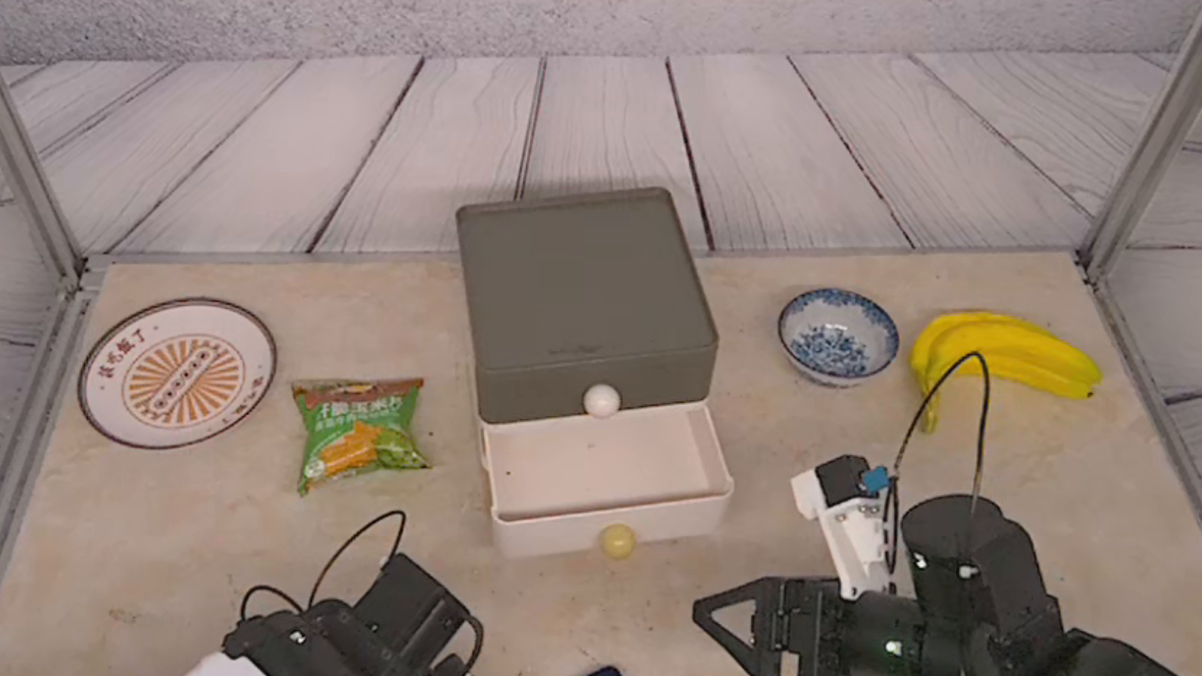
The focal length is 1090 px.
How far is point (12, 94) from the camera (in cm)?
110.5
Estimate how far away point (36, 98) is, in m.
1.110
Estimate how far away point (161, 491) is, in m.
1.055
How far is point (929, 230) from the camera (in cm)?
125.7
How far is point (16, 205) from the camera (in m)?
1.171
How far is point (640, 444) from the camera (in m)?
0.967
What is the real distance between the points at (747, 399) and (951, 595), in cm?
51.2
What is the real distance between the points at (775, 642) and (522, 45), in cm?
63.6
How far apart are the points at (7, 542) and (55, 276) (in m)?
0.352
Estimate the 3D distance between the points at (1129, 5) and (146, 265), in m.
1.061
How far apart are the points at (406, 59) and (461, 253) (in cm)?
25.0
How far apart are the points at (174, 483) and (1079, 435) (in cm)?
88.9
